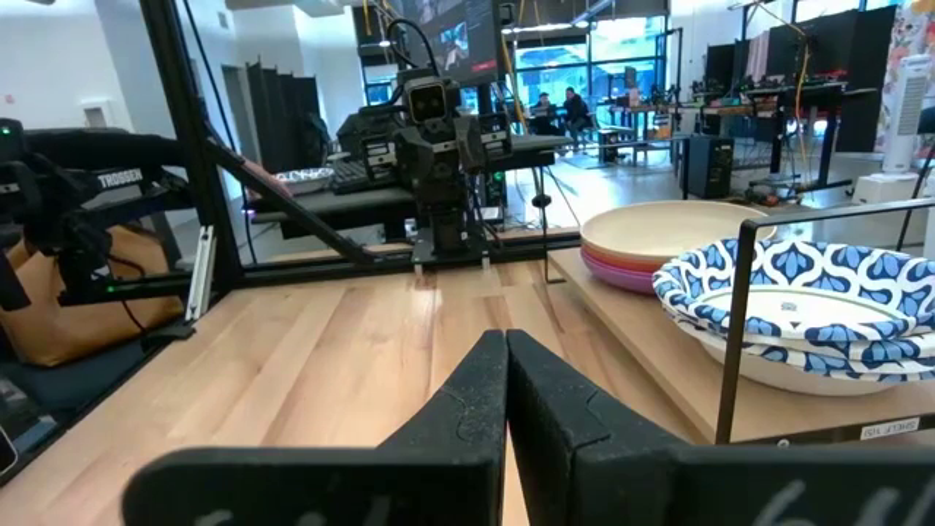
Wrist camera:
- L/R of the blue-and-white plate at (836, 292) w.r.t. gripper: right
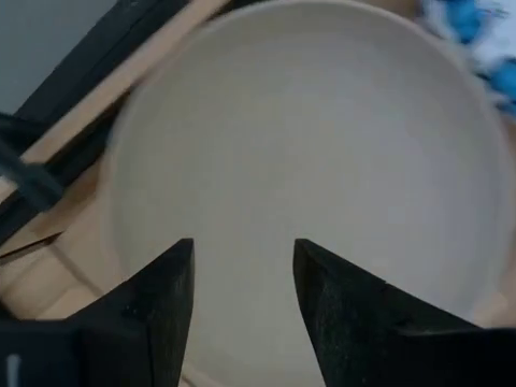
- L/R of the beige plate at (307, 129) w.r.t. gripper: right
